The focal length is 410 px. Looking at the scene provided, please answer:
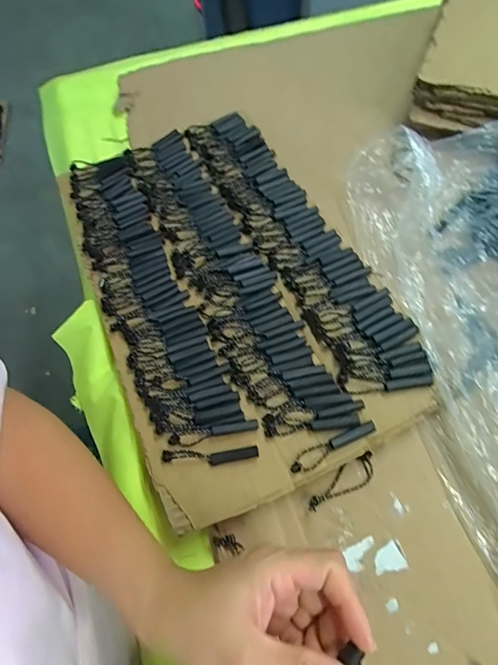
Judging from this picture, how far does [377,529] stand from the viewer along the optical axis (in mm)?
305

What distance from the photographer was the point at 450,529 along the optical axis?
0.300m

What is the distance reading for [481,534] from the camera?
295 millimetres

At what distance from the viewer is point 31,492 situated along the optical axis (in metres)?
0.259

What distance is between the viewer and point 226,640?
19.2cm

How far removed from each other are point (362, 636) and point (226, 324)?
0.819 feet

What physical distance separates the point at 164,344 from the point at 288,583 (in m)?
0.221

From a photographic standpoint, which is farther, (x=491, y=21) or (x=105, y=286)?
(x=491, y=21)

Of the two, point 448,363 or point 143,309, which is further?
point 143,309

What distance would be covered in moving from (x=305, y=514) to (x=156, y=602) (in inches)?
5.35

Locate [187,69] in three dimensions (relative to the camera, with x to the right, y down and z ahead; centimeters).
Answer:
(-9.1, -38.1, 60.3)

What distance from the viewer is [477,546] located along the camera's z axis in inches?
11.51

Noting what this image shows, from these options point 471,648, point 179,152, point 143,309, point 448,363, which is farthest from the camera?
point 179,152

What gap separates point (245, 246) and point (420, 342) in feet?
0.620

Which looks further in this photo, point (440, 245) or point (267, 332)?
point (440, 245)

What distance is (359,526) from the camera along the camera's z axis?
0.306 metres

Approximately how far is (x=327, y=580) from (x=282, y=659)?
41 millimetres

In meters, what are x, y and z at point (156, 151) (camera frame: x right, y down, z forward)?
(-0.114, -0.217, 0.497)

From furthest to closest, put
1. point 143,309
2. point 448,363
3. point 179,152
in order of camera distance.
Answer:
point 179,152, point 143,309, point 448,363

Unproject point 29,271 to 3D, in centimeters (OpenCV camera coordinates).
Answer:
(-100.7, -27.8, 182.6)

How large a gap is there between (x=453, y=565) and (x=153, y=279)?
0.340 meters

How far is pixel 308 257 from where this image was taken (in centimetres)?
40.7

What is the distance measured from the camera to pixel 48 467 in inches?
10.42
